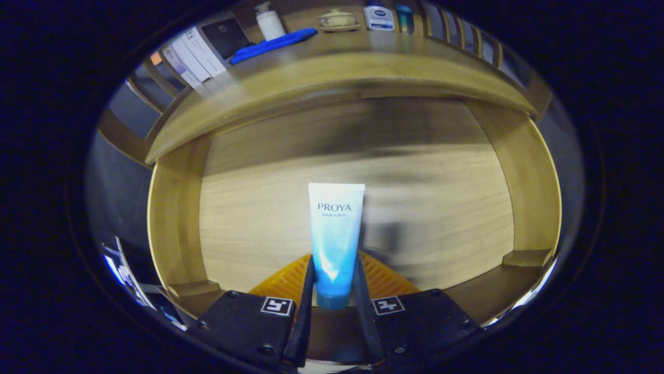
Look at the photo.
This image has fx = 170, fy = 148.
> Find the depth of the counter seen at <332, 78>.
9.2 cm
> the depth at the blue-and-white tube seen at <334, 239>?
12.0 cm
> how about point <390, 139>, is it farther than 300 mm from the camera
no
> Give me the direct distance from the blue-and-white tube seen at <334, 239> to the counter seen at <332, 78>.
13.4 cm
